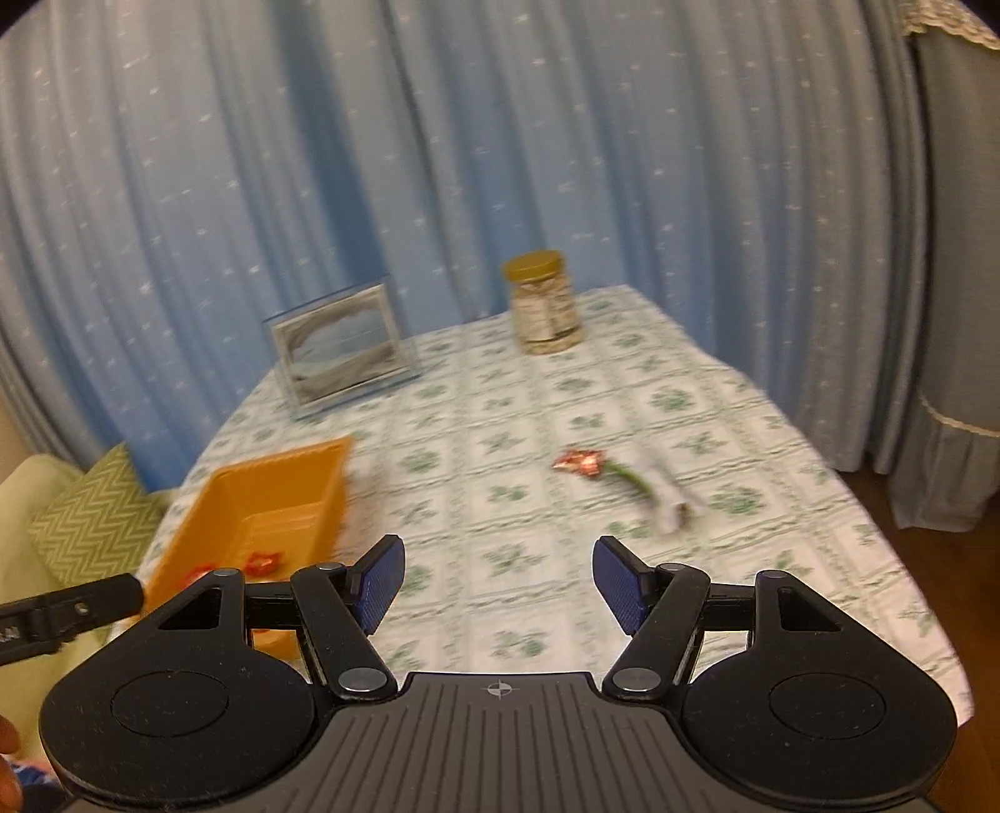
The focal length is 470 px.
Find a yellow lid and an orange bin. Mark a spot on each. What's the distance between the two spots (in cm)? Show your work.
Yellow lid: pixel (532, 266), depth ≈ 64.7 cm
Orange bin: pixel (282, 503), depth ≈ 52.9 cm
Offset in the image plane ≈ 45.4 cm
Depth offset = 64.7 - 52.9 = 11.8 cm
Total distance = √(offset in the image plane² + depth offset²) = √(45.4² + 11.8²) = 46.9 cm
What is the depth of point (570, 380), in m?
0.614
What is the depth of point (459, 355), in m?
0.785
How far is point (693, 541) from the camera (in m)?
0.352
